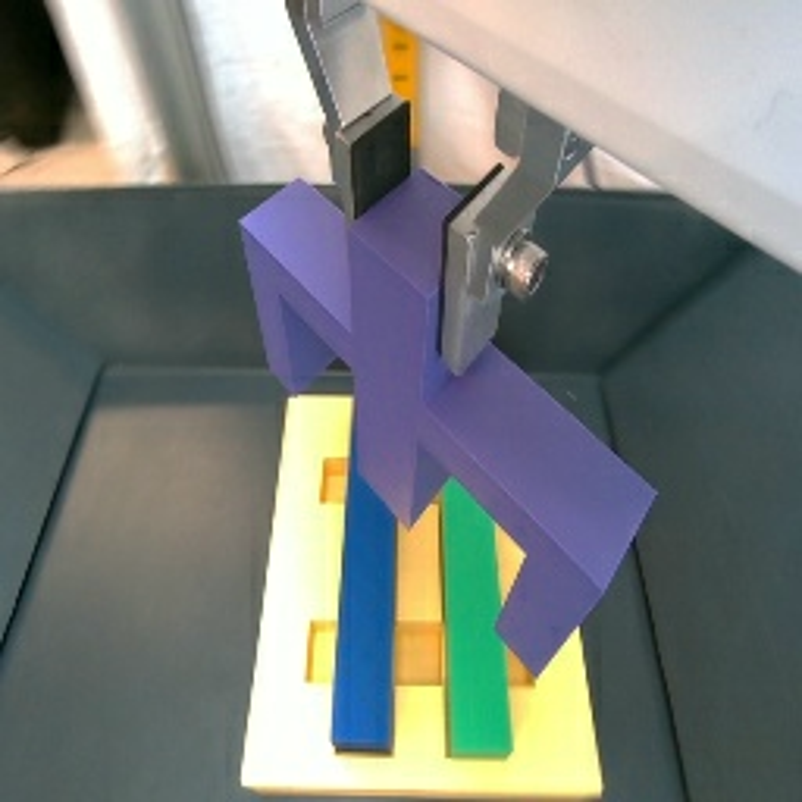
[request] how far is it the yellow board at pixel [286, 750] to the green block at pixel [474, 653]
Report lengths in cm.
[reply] 13.2 centimeters
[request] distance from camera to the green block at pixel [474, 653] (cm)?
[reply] 31.6 centimeters
